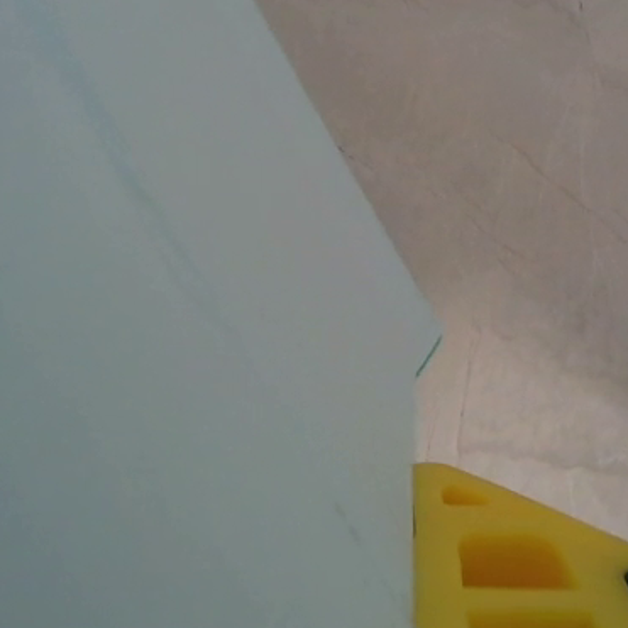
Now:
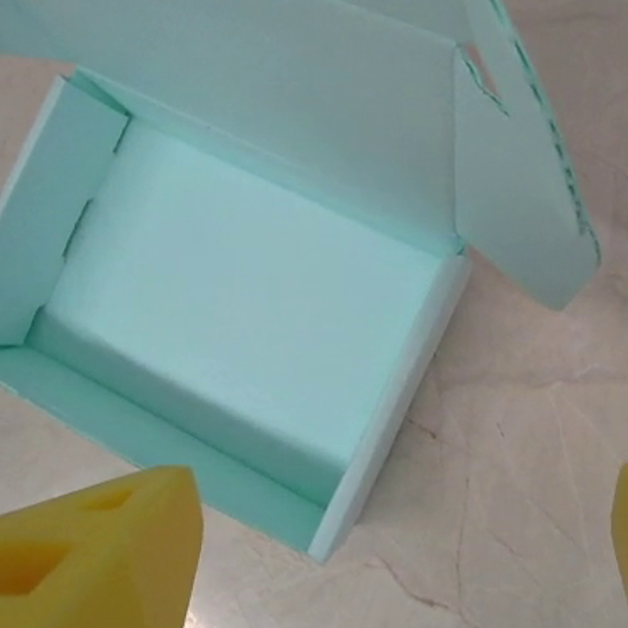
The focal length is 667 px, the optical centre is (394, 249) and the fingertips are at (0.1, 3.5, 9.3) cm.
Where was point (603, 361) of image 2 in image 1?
[627, 454]
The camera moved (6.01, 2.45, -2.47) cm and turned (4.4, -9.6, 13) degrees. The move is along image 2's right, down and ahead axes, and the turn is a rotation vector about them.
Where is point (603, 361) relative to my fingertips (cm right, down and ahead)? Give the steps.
Same point in image 1: (627, 454)
Lens distortion: small
Without the rotation = (627, 454) rotated by (-4.4, 9.6, -13) degrees = (821, 453)
Shift in x = 821 - 603 = 218 px
Pixels from centre = 821 - 394 = 427 px
Depth = (focal length · move right - pixels from centre · move ahead) / shift = (667 · 6.01 - 427 · (-2.47)) / 218 = (4008.67 - (-1054.69)) / 218 = 5063.36 / 218 = 23.2 cm
Right of the camera = (x - centre x) · depth / focal length = (603 - 394) · 23.2 / 667 = 7.3 cm
Down from the camera = (y - centre y) · depth / focal length = (361 - 249) · 23.2 / 667 = 3.9 cm
Offset = (right, down, depth) - fingertips = (7.3, 3.9, 23.2) - (0.1, 3.5, 9.3) = (7.2, 0.4, 13.9) cm
Between the fingers? no
